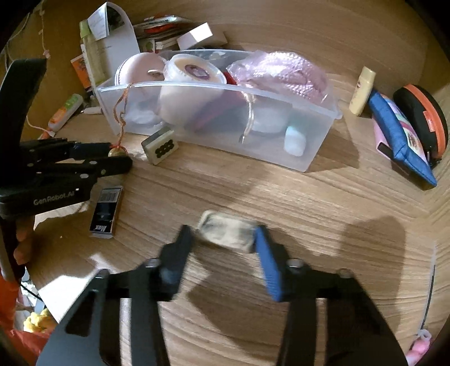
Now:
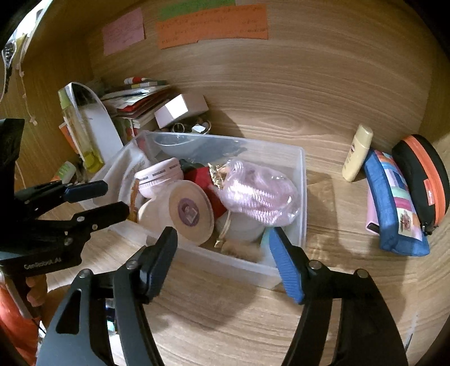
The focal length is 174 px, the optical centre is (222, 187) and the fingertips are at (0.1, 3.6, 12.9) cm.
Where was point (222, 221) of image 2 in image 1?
[244, 113]
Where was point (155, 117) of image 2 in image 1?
[178, 42]
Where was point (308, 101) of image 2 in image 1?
[317, 43]
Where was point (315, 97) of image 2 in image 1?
[323, 41]
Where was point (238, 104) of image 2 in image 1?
[254, 40]
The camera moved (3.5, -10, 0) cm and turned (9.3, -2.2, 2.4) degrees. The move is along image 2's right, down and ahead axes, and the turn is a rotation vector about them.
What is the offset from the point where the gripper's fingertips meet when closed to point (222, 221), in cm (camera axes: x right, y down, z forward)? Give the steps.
Same point in image 1: (244, 113)
Lens distortion: too large to triangulate
Depth by eye: about 18.5 cm
Right of the camera = (x - centre x) * depth / focal length = (222 - 222) * 18.5 / 174 = 0.0 cm
Down from the camera = (y - centre y) * depth / focal length = (221 - 187) * 18.5 / 174 = 3.6 cm
Offset = (right, down, depth) - fingertips = (0.0, 3.6, 18.5) - (0.1, 3.6, 12.9) = (-0.1, 0.0, 5.6) cm
Would closing now pinch that exact spot? no
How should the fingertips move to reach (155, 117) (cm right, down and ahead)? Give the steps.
Same point in image 1: (178, 42)
Lens distortion: too large to triangulate
Depth by eye: about 27.9 cm
Right of the camera: about -12.0 cm
Down from the camera: about -12.6 cm
Offset = (right, down, depth) - fingertips = (-12.0, -12.6, 27.9) - (0.1, 3.6, 12.9) = (-12.1, -16.2, 15.0) cm
Would closing now pinch that exact spot? no
